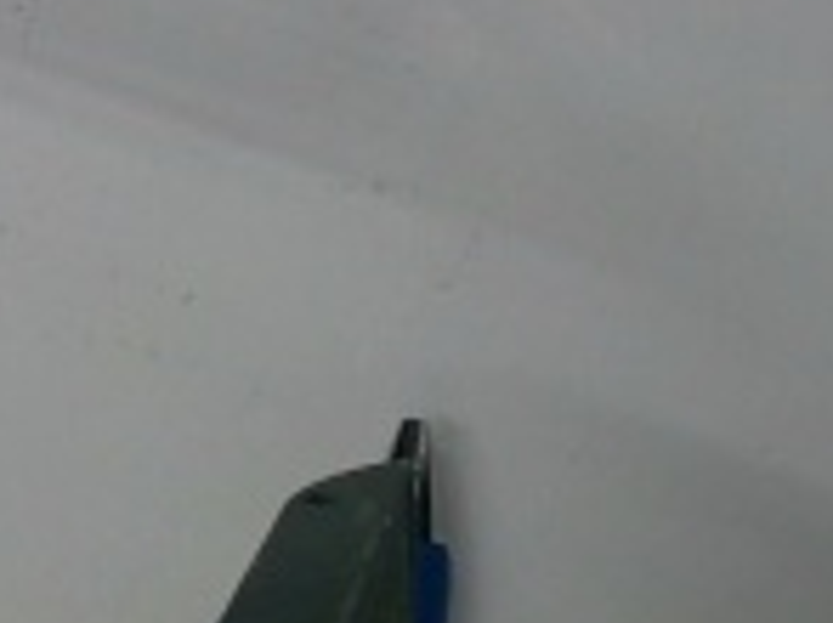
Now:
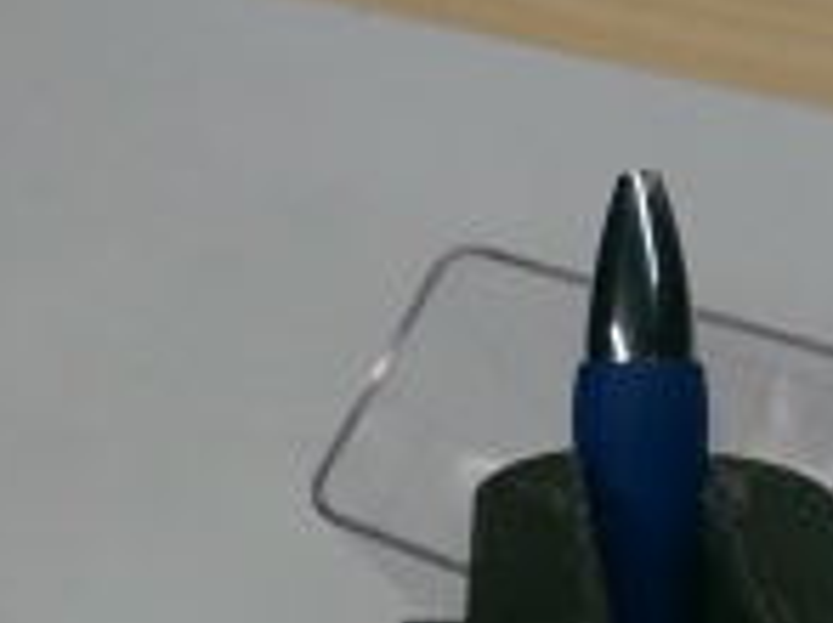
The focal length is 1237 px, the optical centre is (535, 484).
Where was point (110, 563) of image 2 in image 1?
out of view
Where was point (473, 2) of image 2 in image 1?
out of view
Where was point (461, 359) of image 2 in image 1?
out of view
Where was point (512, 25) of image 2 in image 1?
out of view
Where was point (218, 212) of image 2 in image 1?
out of view
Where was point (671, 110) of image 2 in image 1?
out of view
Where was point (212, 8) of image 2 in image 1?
out of view
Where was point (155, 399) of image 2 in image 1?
out of view
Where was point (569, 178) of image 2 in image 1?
out of view
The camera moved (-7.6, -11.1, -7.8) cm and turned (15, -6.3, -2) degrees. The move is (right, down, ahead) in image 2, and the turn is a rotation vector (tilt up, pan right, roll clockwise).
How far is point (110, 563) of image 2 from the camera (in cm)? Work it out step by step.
Match in image 1: out of view, so can't triangulate
Depth by eye ≈ 34.7 cm
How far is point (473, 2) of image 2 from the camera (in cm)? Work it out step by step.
Match in image 1: out of view, so can't triangulate
Depth by eye ≈ 43.7 cm
